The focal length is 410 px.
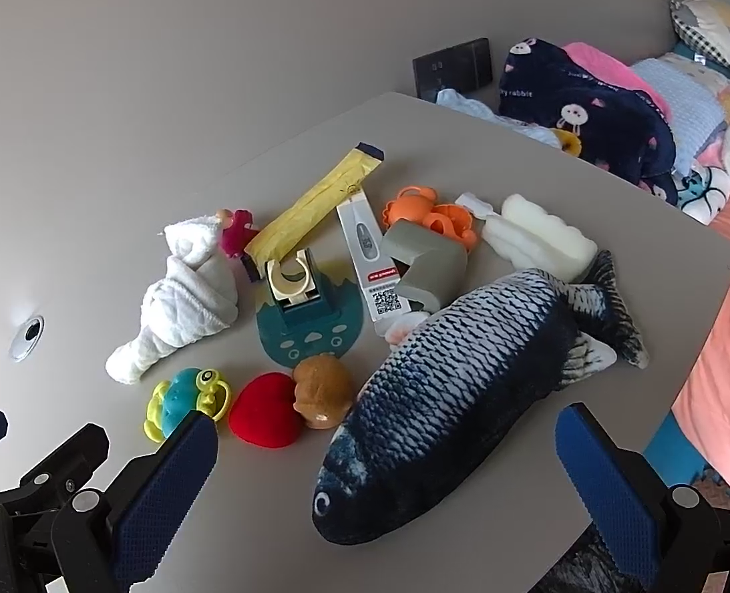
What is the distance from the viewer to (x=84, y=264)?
411 millimetres

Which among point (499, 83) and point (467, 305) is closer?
point (467, 305)

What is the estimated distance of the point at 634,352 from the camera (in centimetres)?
20.9

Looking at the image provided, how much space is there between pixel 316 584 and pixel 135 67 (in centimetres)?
47.5

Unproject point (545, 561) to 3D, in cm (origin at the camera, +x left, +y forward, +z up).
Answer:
(-9.1, 16.4, -13.7)

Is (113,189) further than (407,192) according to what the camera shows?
Yes

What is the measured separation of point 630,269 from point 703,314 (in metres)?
0.070

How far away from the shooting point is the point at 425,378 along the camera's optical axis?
7.61 inches

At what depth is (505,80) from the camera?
580 millimetres

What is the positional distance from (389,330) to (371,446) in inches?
3.60

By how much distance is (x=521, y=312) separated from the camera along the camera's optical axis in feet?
0.657

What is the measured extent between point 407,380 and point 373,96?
1.553 ft

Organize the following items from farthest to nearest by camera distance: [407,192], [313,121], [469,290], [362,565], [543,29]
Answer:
[543,29]
[313,121]
[407,192]
[469,290]
[362,565]

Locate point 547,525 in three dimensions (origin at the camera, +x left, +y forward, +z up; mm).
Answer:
(-94, 175, -121)

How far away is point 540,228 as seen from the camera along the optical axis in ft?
0.889

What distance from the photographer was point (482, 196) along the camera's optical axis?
1.158 ft

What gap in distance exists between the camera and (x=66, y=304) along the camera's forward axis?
0.381 m

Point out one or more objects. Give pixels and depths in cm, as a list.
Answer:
- plush fish (453, 382): 18.8 cm
